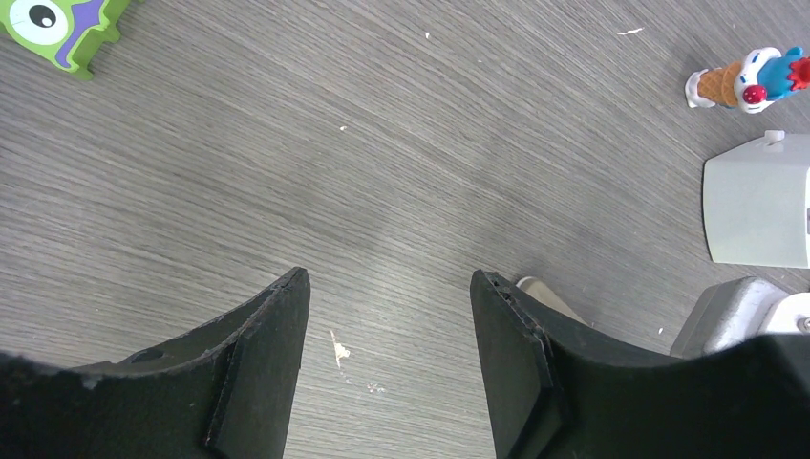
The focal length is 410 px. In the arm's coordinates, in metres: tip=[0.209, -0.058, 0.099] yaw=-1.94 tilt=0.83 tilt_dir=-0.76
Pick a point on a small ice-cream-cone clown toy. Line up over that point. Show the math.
Small ice-cream-cone clown toy: pixel (760, 80)
Going straight down, the gripper lands at: (336, 246)
Error right in the picture ≈ 0.268 m
Error up in the picture ≈ 0.102 m
Picture right, in the arm's axes = (cos(yaw), sin(yaw)) = (cos(-1.94), sin(-1.94)) = (-0.361, -0.933)
Picture up, in the arm's axes = (-sin(yaw), cos(yaw)) = (0.933, -0.361)
Move = error right × picture right + error up × picture up = 0.268 × (-0.361, -0.933) + 0.102 × (0.933, -0.361) = (-0.002, -0.287) m
Target = tip + move = (0.209, -0.058) + (-0.002, -0.287) = (0.207, -0.345) m
Length of the move = √((-0.002)² + (-0.287)²) = 0.287 m
Lined up already (within 0.02 m)? 0.287 ≥ 0.02, so no
